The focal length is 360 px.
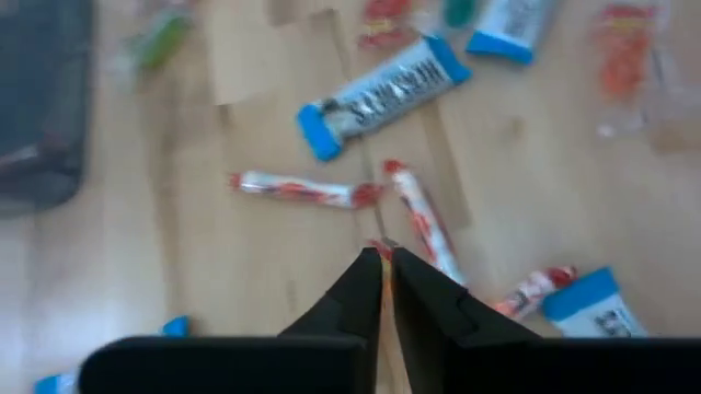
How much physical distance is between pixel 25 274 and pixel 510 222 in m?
0.298

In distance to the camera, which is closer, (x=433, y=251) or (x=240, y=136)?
(x=433, y=251)

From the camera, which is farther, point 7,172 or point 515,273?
point 7,172

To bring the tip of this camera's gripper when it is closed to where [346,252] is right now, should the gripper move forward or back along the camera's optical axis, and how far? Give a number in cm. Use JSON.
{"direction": "forward", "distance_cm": 7.7}

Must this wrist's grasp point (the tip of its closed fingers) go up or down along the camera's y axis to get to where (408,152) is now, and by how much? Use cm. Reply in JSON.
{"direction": "up", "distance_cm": 4.5}

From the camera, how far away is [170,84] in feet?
0.780

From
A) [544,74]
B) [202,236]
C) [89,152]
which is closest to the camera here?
[544,74]

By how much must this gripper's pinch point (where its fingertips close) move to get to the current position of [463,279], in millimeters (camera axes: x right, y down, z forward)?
(42, 18, 58)

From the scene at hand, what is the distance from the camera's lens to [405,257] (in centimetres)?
9.7

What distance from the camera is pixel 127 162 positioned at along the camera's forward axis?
0.231 m

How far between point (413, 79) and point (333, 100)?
0.044 metres

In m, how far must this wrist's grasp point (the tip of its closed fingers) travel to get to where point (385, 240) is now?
0.074

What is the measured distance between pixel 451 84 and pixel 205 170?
5.99 inches

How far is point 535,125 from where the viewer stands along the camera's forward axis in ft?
0.588

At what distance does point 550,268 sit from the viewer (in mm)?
161

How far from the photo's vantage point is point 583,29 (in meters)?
0.184

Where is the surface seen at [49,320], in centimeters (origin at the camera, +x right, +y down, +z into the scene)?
(-18.8, 7.4, 21.7)

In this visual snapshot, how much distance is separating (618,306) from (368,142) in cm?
13.7

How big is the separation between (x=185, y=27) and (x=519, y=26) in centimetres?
21.4

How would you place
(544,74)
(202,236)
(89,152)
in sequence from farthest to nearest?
(89,152), (202,236), (544,74)

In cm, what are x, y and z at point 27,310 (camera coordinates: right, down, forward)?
(-20.6, 7.0, 22.2)

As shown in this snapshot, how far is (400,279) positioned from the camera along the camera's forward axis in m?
0.088

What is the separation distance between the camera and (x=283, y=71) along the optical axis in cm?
22.0

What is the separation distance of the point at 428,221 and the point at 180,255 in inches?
5.68

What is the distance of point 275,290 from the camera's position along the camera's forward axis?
0.623ft

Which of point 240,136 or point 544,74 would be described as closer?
point 544,74

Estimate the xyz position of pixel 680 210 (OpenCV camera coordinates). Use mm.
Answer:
(146, 5, 157)
